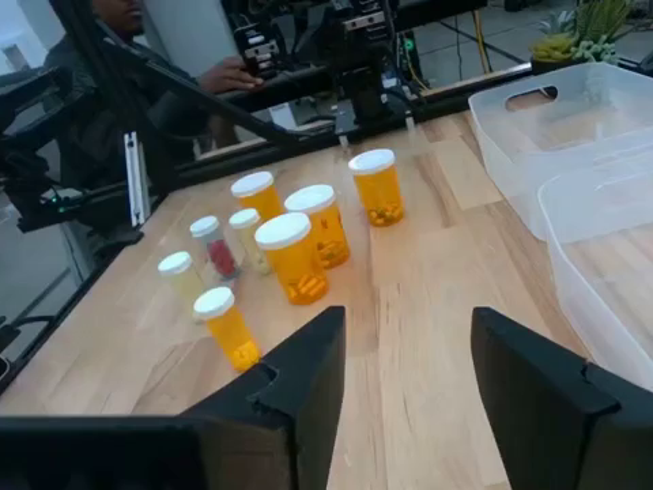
Q1. For a 0.02 m opening, is the small medicine bottle at [283, 237] narrow enough? Answer yes or no.
A1. no

Q2. Find the distance between the small medicine bottle at [283, 237] and the camera.
A2. roughly 0.341 m

Q3. Please, the length of the small medicine bottle at [283, 237]?
A3. roughly 0.074 m

